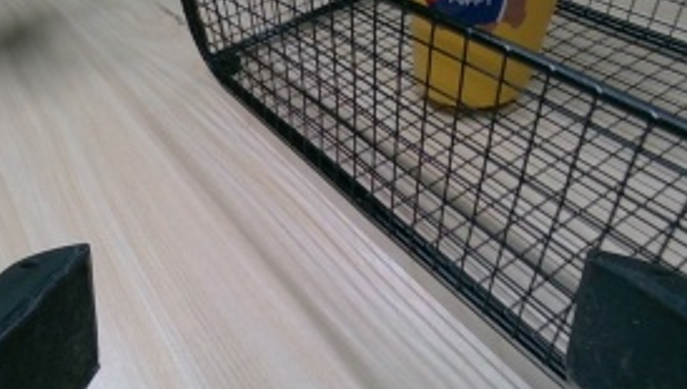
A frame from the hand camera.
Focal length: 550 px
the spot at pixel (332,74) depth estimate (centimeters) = 33.8
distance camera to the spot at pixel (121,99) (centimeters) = 33.7
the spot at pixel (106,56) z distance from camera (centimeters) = 38.1
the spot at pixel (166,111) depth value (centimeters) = 32.3
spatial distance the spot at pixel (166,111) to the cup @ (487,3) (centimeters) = 18.7
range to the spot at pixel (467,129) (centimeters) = 29.2
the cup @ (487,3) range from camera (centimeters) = 24.7
